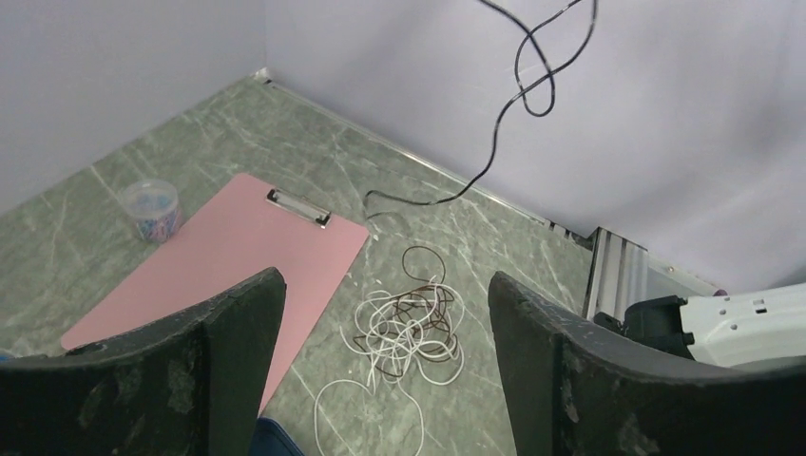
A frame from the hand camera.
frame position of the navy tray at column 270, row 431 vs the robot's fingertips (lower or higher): Lower
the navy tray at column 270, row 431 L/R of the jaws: Left
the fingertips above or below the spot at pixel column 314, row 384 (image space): Above
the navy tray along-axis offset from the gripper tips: 1.3 centimetres
